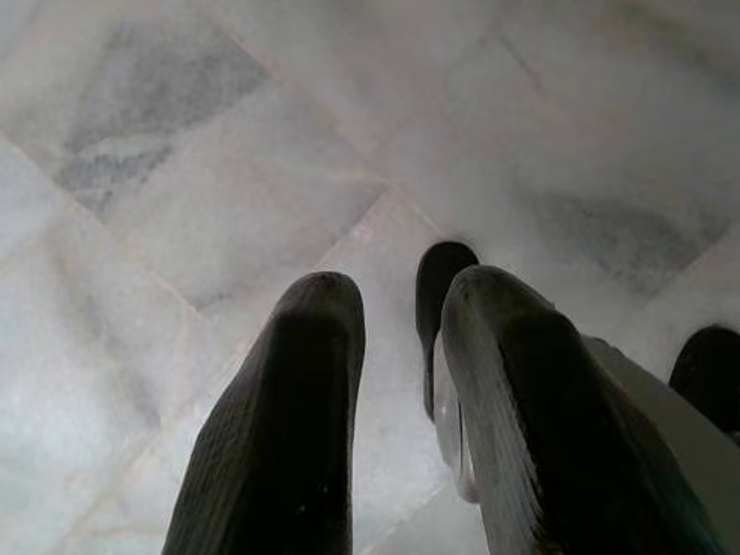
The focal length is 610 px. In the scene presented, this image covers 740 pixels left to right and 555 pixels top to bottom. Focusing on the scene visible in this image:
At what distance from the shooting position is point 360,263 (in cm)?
67.0

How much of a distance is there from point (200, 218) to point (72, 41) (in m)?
0.25

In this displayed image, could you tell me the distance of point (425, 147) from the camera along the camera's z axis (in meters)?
0.66

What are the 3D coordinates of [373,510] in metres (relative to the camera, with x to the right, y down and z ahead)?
(0.003, 0.253, 0.681)

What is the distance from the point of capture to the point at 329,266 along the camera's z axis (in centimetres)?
67.1

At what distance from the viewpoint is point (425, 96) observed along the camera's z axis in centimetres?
65.9

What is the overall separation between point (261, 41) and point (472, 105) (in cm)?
24.0

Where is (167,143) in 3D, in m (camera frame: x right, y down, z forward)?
(-0.225, -0.149, 0.676)

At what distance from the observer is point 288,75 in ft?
2.18

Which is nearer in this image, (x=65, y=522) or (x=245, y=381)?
(x=245, y=381)

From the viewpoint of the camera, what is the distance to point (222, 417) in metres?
0.07

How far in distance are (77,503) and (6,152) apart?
40.7 centimetres

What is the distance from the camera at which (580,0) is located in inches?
25.55

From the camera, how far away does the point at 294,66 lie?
664mm

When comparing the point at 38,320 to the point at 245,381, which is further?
the point at 38,320

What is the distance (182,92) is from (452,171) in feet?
1.02

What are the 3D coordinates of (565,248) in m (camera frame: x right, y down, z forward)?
(0.207, -0.031, 0.661)

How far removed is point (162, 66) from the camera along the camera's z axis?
0.67 metres

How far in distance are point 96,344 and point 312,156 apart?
32.1cm

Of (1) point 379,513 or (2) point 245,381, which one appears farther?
(1) point 379,513

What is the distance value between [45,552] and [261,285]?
396 millimetres
